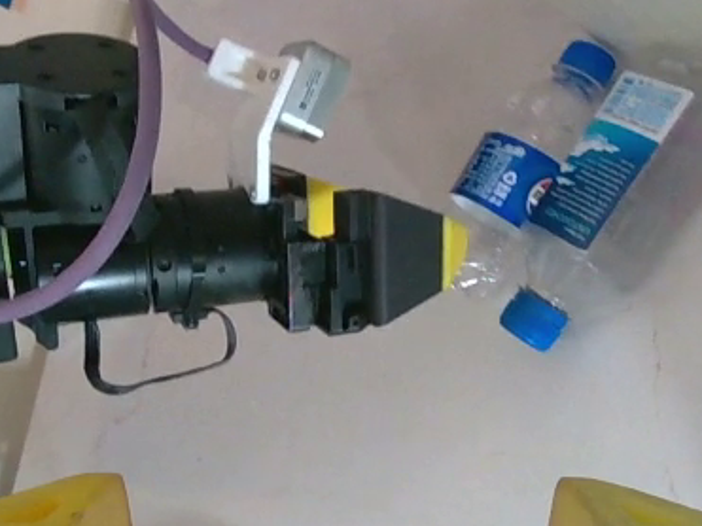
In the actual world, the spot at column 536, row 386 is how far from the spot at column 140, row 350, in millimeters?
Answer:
404
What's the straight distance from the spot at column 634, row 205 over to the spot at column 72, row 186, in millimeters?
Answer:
253
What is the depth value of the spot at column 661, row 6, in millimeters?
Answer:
343
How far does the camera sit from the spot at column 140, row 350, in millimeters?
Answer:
685
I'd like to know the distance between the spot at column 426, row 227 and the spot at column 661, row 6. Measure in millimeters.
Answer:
150
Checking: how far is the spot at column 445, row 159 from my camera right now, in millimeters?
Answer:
505
